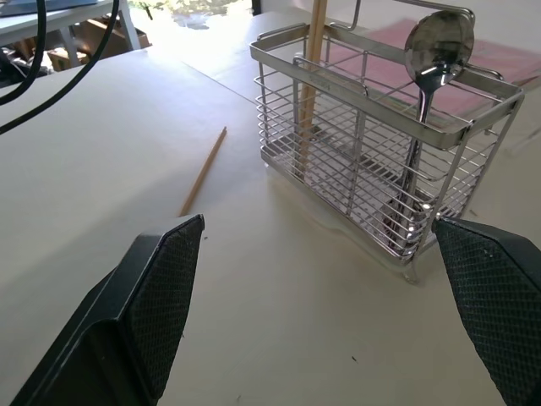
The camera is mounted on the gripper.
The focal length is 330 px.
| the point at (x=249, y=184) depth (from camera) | 37.4cm |
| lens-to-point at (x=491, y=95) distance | 22.5cm |
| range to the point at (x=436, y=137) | 18.7cm |
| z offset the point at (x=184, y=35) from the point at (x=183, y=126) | 30.0cm |
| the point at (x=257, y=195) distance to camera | 35.9cm |
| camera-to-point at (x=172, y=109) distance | 52.2cm |
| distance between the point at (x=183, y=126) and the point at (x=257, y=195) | 19.4cm |
